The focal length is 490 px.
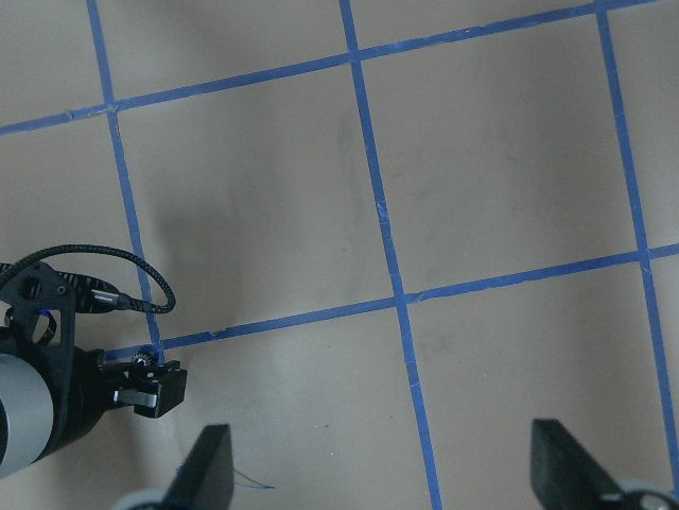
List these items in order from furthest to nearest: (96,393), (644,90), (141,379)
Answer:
1. (644,90)
2. (141,379)
3. (96,393)

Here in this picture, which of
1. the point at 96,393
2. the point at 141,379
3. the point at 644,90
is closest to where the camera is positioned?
the point at 96,393

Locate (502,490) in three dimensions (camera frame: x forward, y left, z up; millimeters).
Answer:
(487, -159, -232)

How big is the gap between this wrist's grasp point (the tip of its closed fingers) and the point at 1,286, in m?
0.287

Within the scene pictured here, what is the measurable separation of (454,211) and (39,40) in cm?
44.1

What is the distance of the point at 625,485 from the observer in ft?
1.585

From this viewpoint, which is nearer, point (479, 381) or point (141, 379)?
point (141, 379)

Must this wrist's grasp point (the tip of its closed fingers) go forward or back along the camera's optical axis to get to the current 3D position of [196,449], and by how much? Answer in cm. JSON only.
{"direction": "back", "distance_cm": 3.2}

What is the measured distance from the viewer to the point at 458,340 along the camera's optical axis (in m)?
0.483

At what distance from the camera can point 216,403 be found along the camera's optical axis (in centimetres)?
49.2

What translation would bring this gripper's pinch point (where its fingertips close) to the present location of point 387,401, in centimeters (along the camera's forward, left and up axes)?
(32.7, -3.4, -8.6)

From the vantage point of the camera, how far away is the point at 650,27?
46.6cm

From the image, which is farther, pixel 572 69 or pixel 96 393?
pixel 572 69

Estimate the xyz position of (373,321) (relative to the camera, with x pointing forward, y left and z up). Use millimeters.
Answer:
(484, -32, -65)

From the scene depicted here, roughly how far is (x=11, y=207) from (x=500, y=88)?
1.623 feet

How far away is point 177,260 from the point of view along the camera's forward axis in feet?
1.600

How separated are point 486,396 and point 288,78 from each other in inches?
14.40

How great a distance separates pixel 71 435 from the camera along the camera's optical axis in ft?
1.081

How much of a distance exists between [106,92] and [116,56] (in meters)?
0.036

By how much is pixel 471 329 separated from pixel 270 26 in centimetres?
35.3

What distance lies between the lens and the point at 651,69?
467 millimetres

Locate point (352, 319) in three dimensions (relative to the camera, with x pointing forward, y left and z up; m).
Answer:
(0.485, -0.011, -0.063)

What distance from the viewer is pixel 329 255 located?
0.483 meters

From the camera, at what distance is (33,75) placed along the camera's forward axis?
1.590 ft

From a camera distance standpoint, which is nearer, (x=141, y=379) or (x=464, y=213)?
(x=141, y=379)

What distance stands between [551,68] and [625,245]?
184 mm

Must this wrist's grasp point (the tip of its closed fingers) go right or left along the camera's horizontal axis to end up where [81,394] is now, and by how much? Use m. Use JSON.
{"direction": "left", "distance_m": 0.188}
